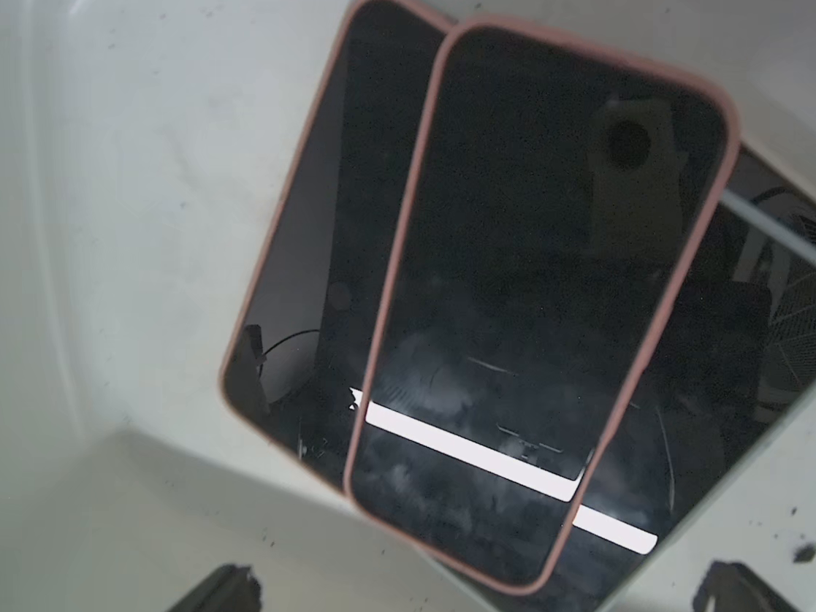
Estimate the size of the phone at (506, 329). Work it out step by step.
Actual size ≈ 15.6 cm
Endpoints: (428, 549), (607, 49)
Size in the image = √((607 - 428)² + (549 - 49)²) = 531 px
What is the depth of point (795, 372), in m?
0.130
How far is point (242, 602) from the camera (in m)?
0.084
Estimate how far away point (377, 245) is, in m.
0.149
